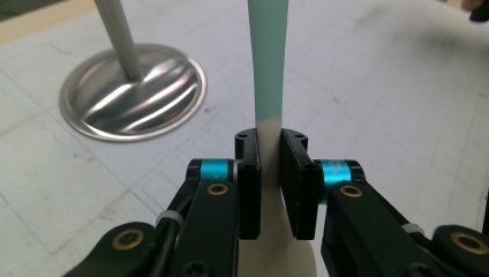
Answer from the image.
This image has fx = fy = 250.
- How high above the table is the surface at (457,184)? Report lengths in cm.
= 0.0
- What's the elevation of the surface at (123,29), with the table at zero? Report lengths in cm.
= 6.7
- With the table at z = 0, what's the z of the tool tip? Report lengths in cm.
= 10.2
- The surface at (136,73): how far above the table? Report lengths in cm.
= 1.9
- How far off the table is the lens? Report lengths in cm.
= 19.7
